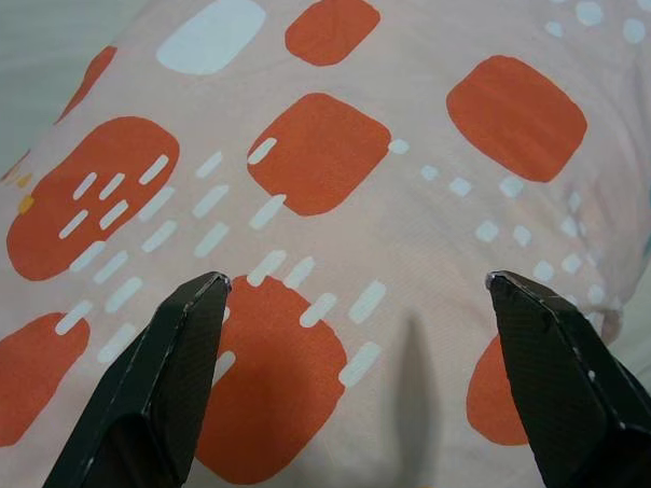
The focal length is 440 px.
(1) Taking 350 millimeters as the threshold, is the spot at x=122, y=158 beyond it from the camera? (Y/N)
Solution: N
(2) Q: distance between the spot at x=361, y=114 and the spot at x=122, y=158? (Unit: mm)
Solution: Approx. 111 millimeters
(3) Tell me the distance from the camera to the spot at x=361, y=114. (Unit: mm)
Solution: Approx. 187 millimeters
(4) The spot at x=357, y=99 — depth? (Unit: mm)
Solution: Approx. 190 millimeters
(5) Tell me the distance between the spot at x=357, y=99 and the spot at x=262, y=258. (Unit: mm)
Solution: Approx. 81 millimeters
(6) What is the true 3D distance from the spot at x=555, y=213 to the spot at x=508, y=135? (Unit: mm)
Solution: Approx. 38 millimeters
